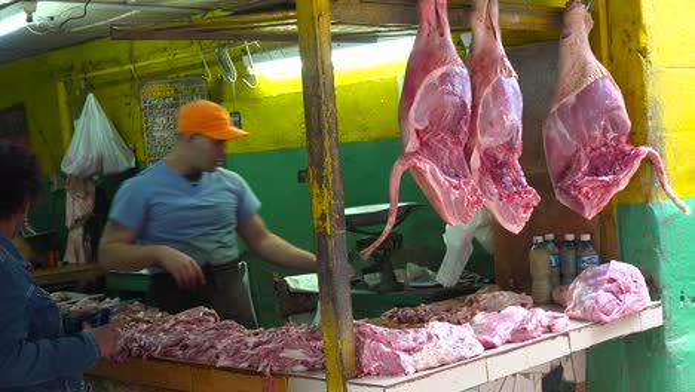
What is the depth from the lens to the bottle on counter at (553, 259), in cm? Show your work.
Opposite edges: (549, 233), (558, 285)
Physical size across the line of sight ≈ 26.0 cm
Size in pixels = √((558 - 549)² + (285 - 233)²) = 53 px
Focal length ≈ 950 px
Depth = focal length · physical size / size in pixels = 950 · 26.0 / 53 = 466.0 cm
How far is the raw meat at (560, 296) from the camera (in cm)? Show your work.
Opposite edges: (562, 284), (562, 307)
Physical size across the line of sight ≈ 10.6 cm
Size in pixels = 307 - 284 = 23 px
Depth = focal length · physical size / size in pixels = 950 · 10.6 / 23 = 437.8 cm
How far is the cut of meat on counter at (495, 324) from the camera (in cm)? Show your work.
Opposite edges: (470, 324), (527, 313)
Physical size across the line of sight ≈ 23.2 cm
Size in pixels = √((527 - 470)² + (324 - 313)²) = 58 px
Depth = focal length · physical size / size in pixels = 950 · 23.2 / 58 = 380.0 cm
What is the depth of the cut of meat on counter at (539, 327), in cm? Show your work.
Opposite edges: (510, 334), (569, 318)
Physical size across the line of sight ≈ 24.4 cm
Size in pixels = √((569 - 510)² + (334 - 318)²) = 61 px
Depth = focal length · physical size / size in pixels = 950 · 24.4 / 61 = 380.0 cm
